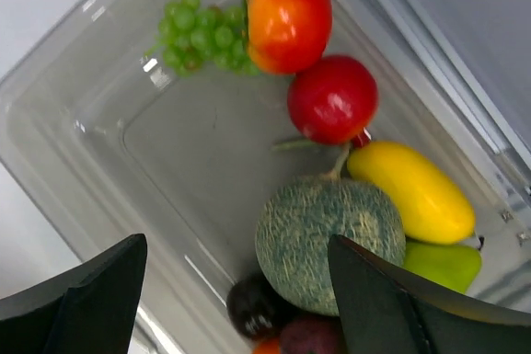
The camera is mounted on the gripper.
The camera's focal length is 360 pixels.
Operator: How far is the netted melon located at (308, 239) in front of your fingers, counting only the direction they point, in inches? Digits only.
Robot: 2.3
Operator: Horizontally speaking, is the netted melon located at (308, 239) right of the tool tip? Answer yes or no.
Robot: Yes
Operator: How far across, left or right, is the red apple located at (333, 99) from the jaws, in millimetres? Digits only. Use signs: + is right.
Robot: 77
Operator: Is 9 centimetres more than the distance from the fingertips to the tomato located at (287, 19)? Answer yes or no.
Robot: No
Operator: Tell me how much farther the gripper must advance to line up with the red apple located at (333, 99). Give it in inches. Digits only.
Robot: 6.4
